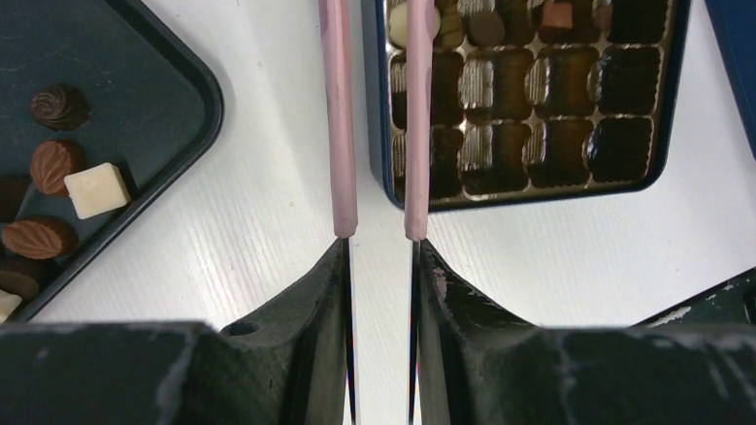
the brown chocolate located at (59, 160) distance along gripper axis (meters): 0.091
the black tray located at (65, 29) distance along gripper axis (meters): 0.162
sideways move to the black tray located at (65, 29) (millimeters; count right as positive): -196
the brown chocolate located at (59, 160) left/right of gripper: left
